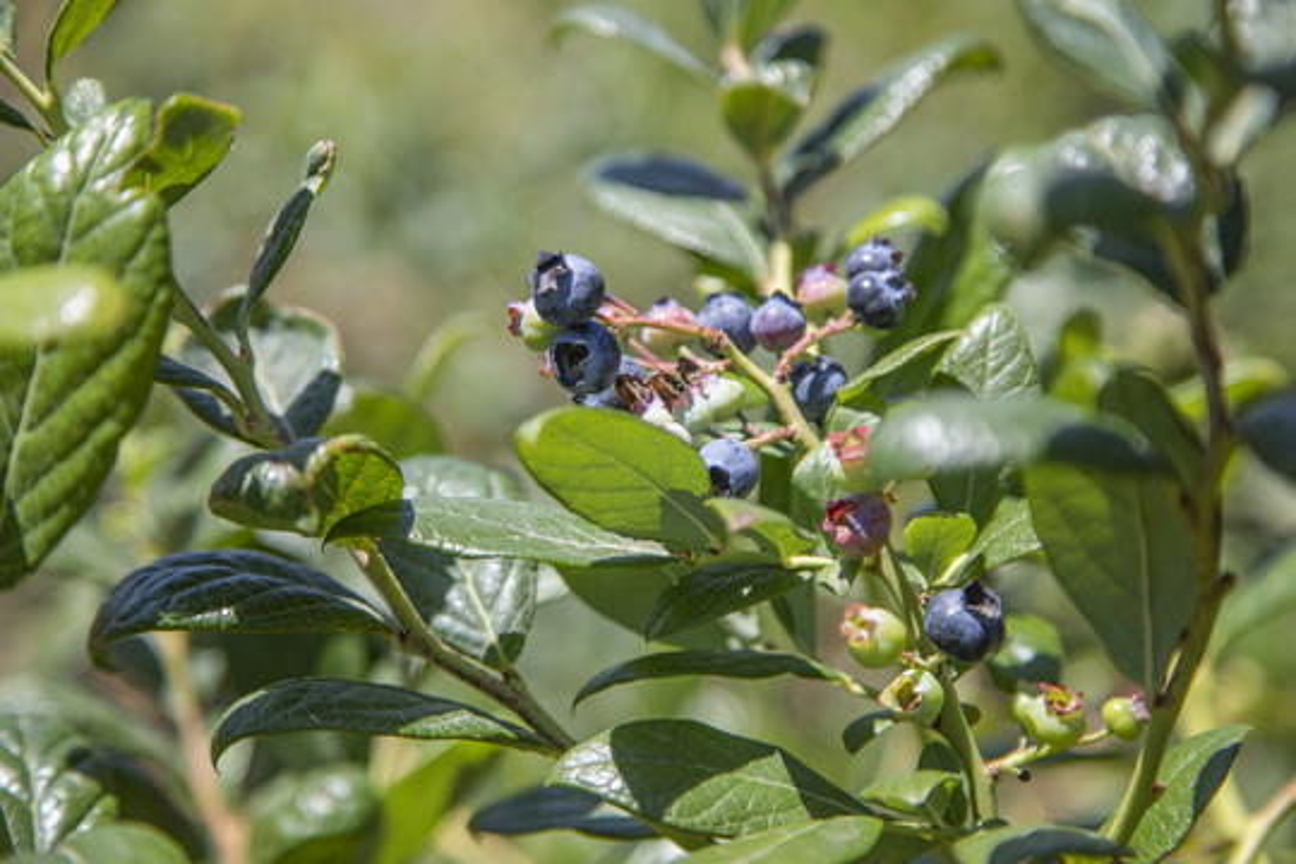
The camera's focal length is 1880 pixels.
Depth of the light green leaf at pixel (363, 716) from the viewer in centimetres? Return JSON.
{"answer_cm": 31.5}

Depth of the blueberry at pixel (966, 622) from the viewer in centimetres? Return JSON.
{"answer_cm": 30.0}

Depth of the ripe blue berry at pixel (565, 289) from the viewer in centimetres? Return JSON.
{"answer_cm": 31.7}

